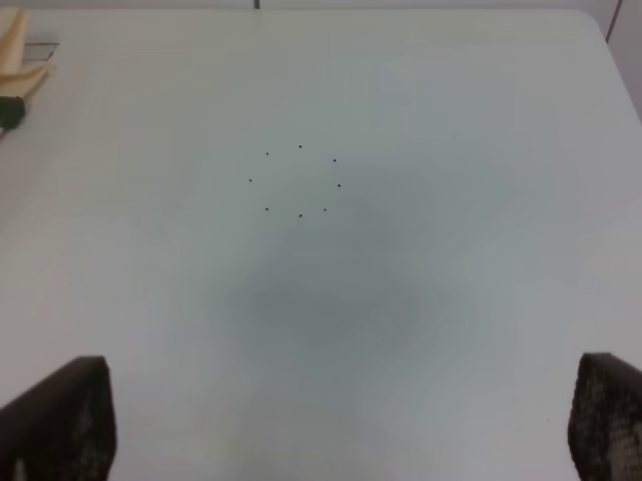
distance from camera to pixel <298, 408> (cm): 39.2
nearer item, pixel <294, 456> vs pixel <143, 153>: pixel <294, 456>
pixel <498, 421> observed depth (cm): 38.1
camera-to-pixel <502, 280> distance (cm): 45.0
